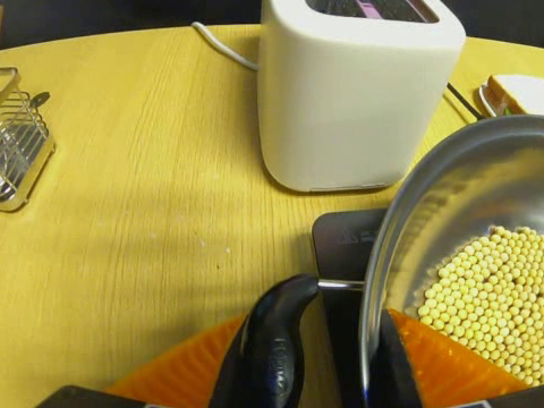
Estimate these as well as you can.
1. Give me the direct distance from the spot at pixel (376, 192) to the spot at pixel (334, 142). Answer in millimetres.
approx 86 mm
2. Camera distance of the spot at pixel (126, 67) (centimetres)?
Looks like 41.2 cm.
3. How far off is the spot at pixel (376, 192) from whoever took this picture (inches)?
Roughly 11.9 in.
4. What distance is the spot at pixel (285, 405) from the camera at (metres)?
It's roughly 0.100 m from the lens.
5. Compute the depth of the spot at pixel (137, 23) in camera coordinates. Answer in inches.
The camera is 20.9 in from the spot at pixel (137, 23).
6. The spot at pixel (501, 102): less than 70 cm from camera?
yes
